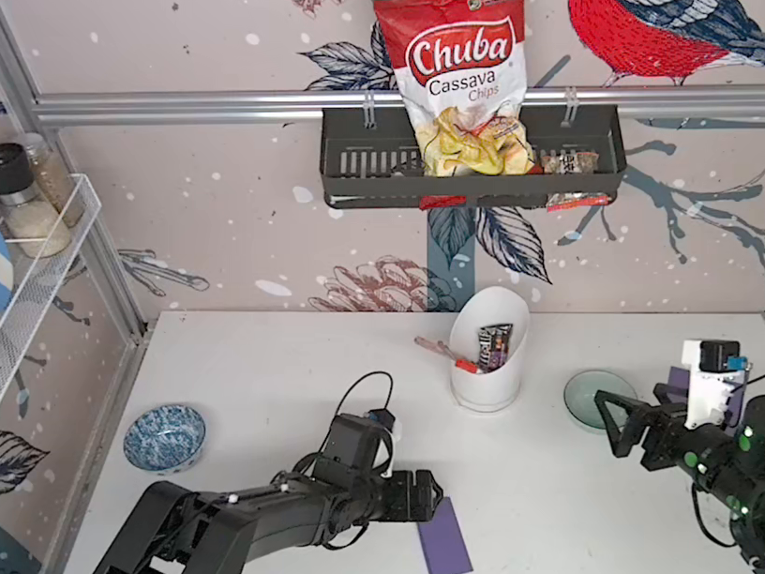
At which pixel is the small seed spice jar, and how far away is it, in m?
(50, 171), 0.861 m
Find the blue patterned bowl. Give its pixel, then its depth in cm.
(167, 439), 106.6 cm
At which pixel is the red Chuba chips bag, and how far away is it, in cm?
(459, 55), 81.5 cm
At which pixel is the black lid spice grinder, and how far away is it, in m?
(4, 171), 0.796 m
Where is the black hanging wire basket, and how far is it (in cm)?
(369, 156), 96.1 cm
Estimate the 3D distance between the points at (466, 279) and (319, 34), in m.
0.486
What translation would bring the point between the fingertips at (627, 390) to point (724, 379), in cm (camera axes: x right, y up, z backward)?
6.3, 1.4, 11.4
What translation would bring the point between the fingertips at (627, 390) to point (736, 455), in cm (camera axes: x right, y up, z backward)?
5.4, -5.7, 15.9
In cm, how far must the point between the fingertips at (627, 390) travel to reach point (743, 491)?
18.9
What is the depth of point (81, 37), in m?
0.900
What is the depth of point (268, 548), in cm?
61.5
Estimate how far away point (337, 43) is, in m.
0.927
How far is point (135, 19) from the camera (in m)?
0.895
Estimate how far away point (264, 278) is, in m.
1.222
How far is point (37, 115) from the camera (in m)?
0.940
